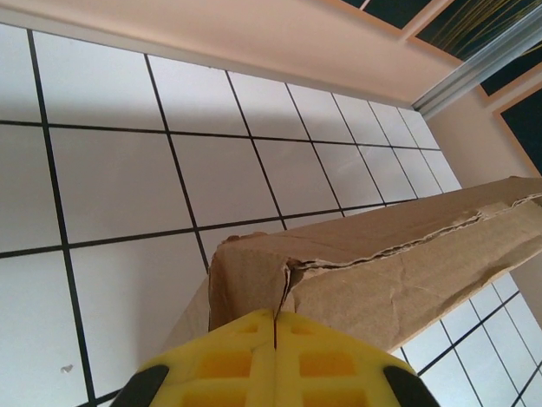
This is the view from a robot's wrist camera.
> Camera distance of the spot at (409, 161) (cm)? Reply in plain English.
About 60.0 centimetres.
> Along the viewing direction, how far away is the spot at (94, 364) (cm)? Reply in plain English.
Maybe 21.0 centimetres.
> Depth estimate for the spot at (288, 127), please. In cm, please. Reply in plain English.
Around 43.8 centimetres.
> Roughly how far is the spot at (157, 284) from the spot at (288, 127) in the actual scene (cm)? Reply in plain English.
26.4 centimetres or so.
